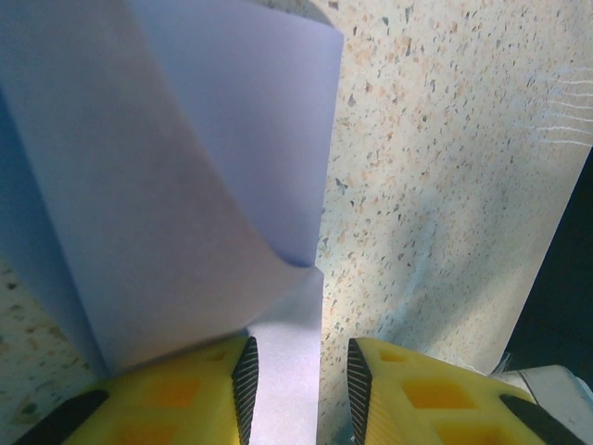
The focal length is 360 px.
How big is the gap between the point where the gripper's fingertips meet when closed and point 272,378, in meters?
0.022

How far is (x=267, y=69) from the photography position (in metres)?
0.070

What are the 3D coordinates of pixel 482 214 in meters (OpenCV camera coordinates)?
(0.110, -0.004, 0.212)

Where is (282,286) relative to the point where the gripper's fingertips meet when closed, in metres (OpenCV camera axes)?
(-0.005, -0.017, 0.003)

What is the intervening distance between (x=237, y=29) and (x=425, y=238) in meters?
0.126

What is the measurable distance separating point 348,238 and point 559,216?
1.642 feet

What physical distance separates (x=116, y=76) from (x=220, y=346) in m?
0.058

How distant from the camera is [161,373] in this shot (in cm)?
7.0

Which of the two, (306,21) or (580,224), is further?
(580,224)

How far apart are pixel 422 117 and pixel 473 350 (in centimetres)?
31.4

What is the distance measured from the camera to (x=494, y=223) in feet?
0.788

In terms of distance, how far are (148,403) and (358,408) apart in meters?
0.049

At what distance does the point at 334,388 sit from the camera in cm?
14.5

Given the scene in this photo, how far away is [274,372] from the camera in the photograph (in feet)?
0.356

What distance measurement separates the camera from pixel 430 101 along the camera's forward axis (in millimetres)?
121

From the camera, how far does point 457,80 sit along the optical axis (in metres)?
0.130

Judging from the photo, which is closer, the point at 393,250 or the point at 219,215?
the point at 219,215

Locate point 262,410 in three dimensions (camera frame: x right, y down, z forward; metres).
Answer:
(-0.010, 0.057, 0.109)

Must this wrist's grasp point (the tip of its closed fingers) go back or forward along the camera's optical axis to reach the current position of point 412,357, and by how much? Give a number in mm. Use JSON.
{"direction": "back", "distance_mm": 17}

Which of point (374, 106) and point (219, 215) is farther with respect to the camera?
point (374, 106)

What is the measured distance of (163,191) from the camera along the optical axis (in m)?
0.063

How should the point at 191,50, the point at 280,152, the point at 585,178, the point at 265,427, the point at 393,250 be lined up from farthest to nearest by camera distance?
the point at 585,178 → the point at 393,250 → the point at 265,427 → the point at 280,152 → the point at 191,50

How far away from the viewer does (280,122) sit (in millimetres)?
77

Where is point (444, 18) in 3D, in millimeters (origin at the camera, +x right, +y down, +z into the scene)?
(46, -63, 110)

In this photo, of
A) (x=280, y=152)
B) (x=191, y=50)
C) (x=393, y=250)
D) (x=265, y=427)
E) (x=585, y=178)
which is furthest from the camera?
(x=585, y=178)

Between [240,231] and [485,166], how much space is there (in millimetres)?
156

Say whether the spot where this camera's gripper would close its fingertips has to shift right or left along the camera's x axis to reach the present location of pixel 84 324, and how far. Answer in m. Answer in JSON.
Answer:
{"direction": "left", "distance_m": 0.037}
